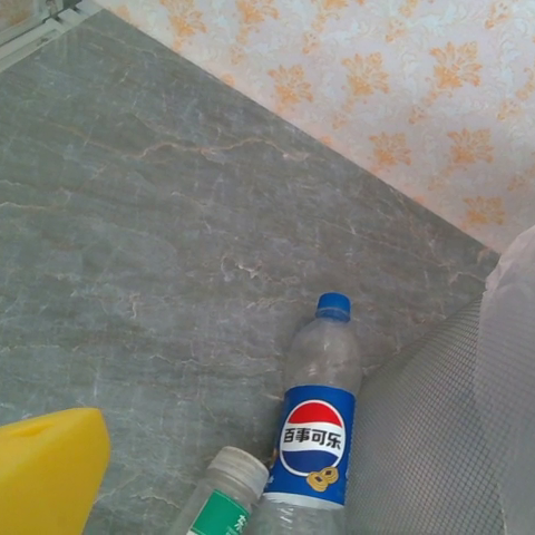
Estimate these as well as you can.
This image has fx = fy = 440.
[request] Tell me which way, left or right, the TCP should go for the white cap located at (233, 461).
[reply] Left, no doubt.
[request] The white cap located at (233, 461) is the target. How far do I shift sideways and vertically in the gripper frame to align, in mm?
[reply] It's 61 millimetres to the left and 173 millimetres down.
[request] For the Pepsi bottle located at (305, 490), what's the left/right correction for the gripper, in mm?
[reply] That's 12 millimetres to the left.
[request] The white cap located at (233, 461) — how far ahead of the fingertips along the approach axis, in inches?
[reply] 5.4 inches in the pointing direction.
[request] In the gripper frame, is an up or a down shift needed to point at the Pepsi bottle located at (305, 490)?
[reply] Move down.
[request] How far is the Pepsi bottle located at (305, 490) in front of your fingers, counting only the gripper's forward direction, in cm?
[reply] Close to 12.7 centimetres.
